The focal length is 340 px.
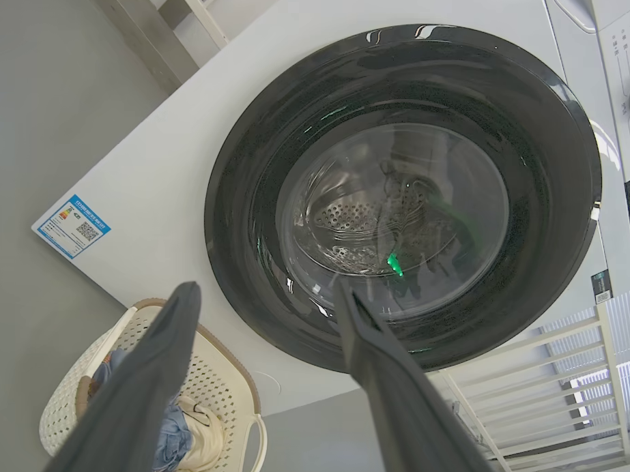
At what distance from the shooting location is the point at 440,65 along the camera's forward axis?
335 millimetres

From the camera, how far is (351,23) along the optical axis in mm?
324

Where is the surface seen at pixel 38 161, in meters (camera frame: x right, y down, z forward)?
(-0.483, -0.131, 0.532)

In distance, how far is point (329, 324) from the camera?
516 millimetres

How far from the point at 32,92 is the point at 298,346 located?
0.698 m

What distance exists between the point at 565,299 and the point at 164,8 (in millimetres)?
1184

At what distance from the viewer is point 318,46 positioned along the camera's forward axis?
334 mm

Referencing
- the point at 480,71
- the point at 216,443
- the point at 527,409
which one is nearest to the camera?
the point at 480,71

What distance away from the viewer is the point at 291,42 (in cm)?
33.0

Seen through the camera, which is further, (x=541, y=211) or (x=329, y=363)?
(x=329, y=363)

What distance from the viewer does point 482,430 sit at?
216.4 cm

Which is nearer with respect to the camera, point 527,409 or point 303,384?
point 303,384

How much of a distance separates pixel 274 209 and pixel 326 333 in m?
0.212

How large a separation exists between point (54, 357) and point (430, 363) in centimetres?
54.2

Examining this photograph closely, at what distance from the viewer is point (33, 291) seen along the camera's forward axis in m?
0.439

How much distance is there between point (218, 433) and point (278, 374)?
152mm

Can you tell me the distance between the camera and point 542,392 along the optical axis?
195.5cm

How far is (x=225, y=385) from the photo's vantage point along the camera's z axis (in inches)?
22.35

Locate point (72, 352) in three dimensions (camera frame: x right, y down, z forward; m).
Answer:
(-0.351, 0.171, 0.453)

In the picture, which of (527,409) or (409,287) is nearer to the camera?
(409,287)

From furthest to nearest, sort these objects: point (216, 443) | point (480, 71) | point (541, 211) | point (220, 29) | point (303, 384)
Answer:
1. point (220, 29)
2. point (303, 384)
3. point (216, 443)
4. point (541, 211)
5. point (480, 71)

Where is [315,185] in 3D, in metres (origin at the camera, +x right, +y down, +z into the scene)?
(0.000, -0.066, 0.449)

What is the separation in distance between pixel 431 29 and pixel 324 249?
0.309m
